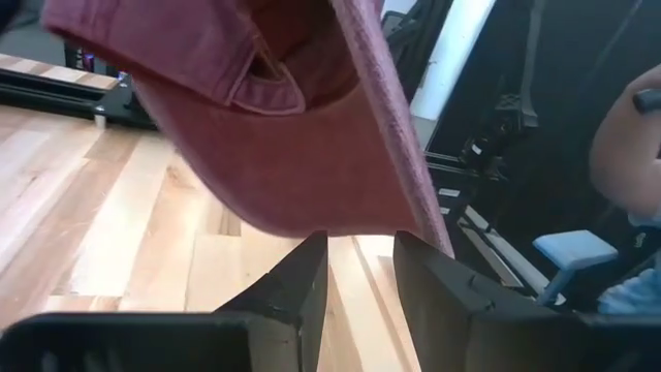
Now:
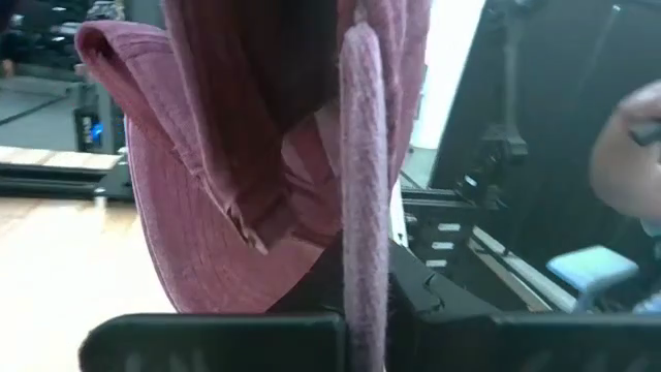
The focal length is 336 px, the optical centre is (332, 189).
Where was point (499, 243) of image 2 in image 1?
[483, 219]
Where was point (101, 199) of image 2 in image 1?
[100, 119]
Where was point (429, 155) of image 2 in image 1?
[428, 126]
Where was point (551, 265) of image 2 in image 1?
[537, 242]
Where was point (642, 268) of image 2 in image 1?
[621, 253]
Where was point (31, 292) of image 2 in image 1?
[33, 200]
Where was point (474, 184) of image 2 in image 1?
[479, 153]
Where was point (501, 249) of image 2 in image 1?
[484, 226]
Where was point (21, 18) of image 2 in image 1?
out of view
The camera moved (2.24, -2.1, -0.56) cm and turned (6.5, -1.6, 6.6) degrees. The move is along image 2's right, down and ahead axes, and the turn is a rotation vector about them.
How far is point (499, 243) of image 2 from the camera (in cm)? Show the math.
Same point in image 1: (483, 219)
Lens distortion: small
With the camera's turn undone = (483, 219) rotated by (-6.5, 1.6, -6.6) degrees = (501, 240)
Parallax in y = 240 - 243 = -3 px, too small to triangulate
Depth ~ 247.4 cm
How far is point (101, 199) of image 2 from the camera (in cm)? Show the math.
Same point in image 1: (100, 119)
Lens distortion: small
With the camera's turn undone = (100, 119) rotated by (-6.5, 1.6, -6.6) degrees = (112, 184)
Parallax in y = 184 - 199 = -15 px
Pixels from centre = 184 - 189 = -5 px
Depth = (focal length * move down - pixels from centre * move ahead) / parallax = (336 * (-2.1) - (-5) * (-0.56)) / (-15) = (-705.6 - 2.8) / (-15) = -708.4 / (-15) = 47.2 cm
